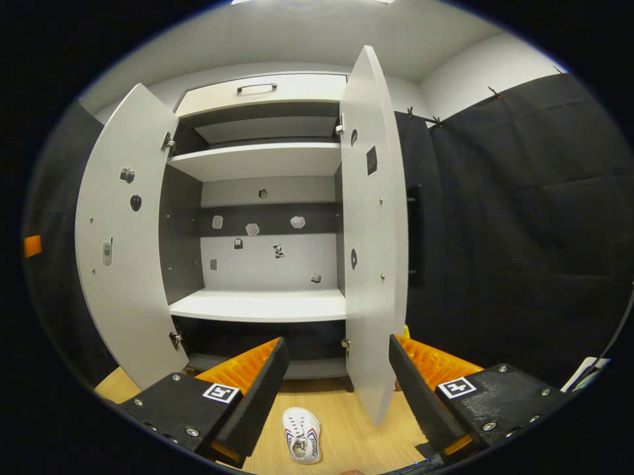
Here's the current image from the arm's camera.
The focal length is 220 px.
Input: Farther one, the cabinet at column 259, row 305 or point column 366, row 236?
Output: the cabinet at column 259, row 305
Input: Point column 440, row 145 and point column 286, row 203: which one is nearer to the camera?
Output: point column 286, row 203
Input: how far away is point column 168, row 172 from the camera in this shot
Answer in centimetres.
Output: 45.1 centimeters
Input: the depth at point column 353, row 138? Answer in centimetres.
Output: 34.1 centimeters
